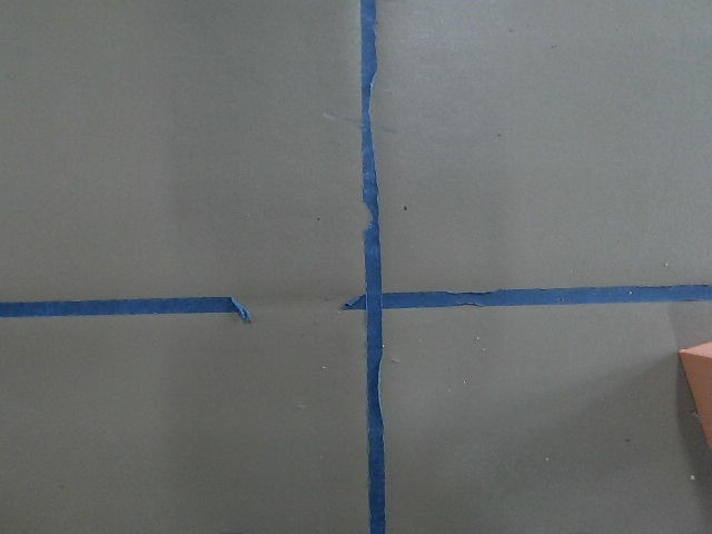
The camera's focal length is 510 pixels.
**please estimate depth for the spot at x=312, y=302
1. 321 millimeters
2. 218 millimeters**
1.

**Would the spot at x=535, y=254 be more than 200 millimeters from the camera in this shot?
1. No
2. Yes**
2.

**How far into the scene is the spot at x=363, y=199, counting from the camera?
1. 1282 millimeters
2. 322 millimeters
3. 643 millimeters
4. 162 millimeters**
2.

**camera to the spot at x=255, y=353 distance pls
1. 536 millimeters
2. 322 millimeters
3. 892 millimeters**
2.

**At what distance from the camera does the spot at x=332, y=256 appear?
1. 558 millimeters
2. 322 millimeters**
2.

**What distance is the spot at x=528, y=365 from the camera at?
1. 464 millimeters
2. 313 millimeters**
2.

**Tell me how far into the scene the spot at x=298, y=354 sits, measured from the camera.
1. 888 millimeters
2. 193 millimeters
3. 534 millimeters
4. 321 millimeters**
4.

